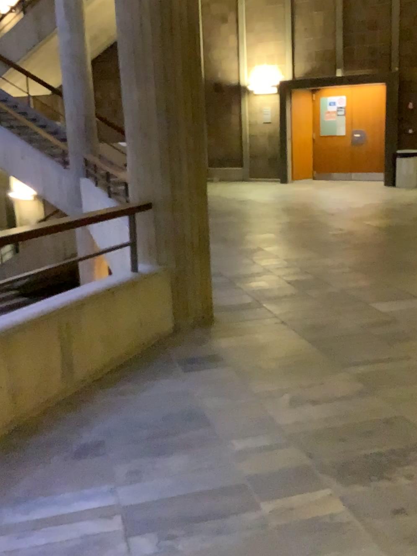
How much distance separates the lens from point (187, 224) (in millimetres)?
4616

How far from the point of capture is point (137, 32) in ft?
13.8

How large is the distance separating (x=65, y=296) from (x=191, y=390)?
0.88m

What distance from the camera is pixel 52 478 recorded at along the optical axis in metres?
2.78

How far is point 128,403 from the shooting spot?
11.4 ft

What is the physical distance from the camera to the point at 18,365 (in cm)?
332

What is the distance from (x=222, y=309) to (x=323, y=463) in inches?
90.1

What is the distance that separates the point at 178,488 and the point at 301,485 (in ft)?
1.57

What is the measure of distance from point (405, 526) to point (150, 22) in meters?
3.27

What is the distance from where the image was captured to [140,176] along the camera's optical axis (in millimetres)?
4388

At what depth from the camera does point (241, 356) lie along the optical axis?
4037 millimetres

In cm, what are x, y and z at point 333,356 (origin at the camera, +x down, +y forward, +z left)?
(47, 397, -74)

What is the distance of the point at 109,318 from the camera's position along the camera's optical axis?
403 centimetres

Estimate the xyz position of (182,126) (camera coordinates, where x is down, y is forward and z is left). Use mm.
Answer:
(-1005, 4432, 176)

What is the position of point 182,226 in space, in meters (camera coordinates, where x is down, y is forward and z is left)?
(-0.35, 4.58, 0.18)

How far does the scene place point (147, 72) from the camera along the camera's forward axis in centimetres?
424
